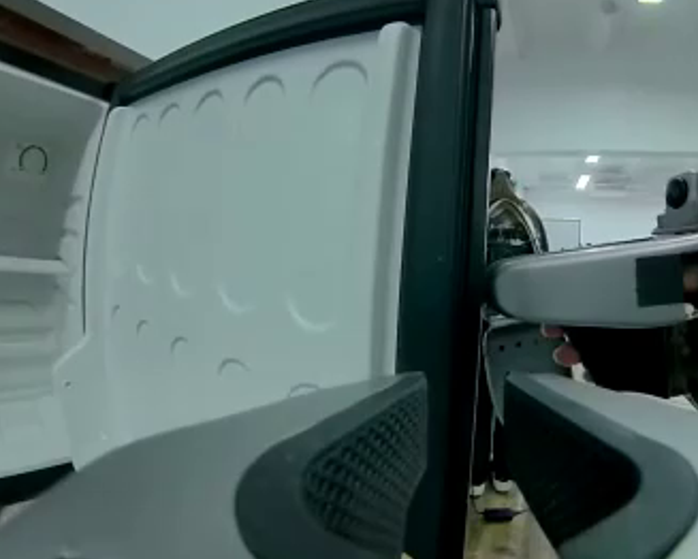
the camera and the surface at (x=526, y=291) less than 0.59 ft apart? Yes.
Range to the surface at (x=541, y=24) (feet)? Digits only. 5.9
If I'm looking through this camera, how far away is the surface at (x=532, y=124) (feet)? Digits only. 7.8
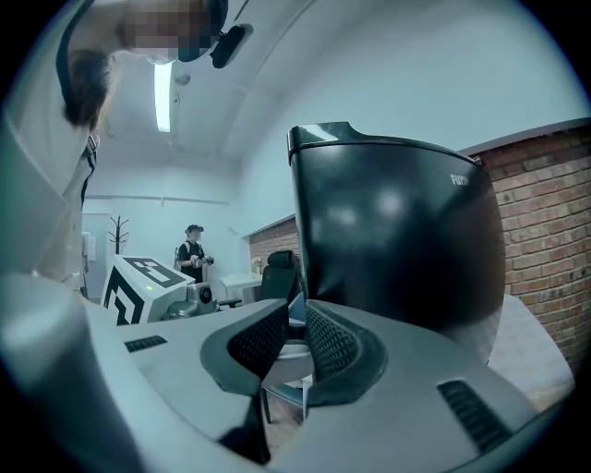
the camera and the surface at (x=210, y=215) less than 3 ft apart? No.
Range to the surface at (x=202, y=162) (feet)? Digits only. 7.8
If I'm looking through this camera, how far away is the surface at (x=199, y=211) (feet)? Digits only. 7.5
